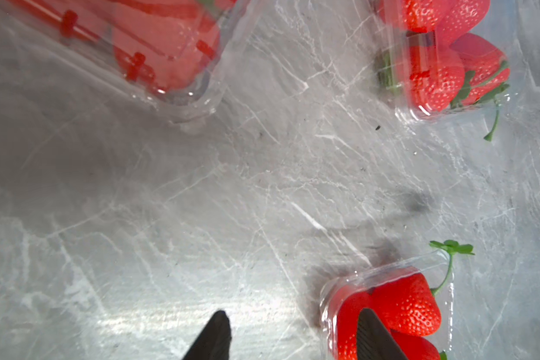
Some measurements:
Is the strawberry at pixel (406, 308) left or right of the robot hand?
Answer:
right
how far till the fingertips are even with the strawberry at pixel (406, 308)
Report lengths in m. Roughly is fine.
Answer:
0.07
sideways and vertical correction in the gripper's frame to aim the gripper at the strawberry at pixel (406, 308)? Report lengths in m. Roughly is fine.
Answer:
0.07 right, then 0.08 down
